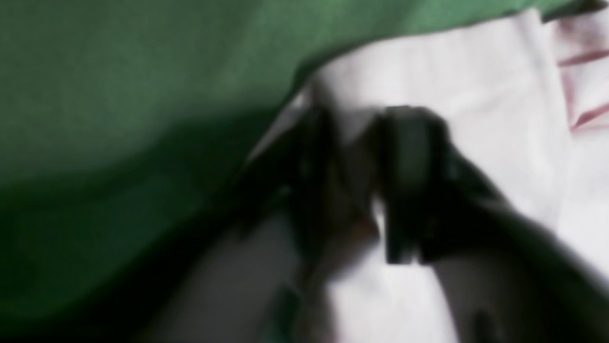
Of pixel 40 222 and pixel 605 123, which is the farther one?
pixel 605 123

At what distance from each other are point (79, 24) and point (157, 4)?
0.019 m

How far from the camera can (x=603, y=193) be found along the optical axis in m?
0.153

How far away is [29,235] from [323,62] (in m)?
0.093

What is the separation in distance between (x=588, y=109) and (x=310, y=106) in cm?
11.9

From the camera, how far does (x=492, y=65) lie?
4.94 inches

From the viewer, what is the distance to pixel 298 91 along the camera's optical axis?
11.7 centimetres

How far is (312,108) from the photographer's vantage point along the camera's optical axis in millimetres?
114

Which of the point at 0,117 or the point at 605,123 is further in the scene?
the point at 605,123

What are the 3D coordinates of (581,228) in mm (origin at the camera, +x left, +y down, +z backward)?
(-128, 27, -157)

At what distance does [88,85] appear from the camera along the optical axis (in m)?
0.105

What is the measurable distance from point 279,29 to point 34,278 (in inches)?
3.78

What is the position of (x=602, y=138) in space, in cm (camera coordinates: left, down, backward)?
(-12.7, -1.4, -14.1)

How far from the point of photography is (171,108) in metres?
0.112

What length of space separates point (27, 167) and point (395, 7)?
4.50 inches

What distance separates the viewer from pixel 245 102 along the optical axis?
0.116m

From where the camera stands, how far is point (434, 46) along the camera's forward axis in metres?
0.122

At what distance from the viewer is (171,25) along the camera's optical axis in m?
0.106

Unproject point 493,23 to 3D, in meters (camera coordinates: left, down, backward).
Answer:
(-0.069, -0.054, -0.126)

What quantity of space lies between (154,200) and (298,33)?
65mm
